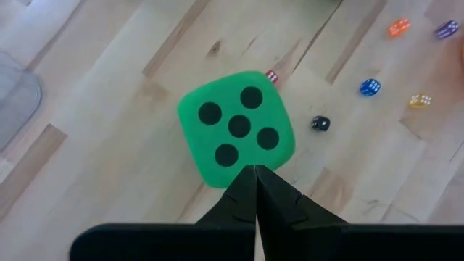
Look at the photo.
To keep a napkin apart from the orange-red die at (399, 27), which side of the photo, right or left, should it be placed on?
Left.

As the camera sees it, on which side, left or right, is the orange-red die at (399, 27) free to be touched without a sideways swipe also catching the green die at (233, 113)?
Right.

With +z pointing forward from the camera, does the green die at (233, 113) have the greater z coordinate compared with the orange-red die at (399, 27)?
No.

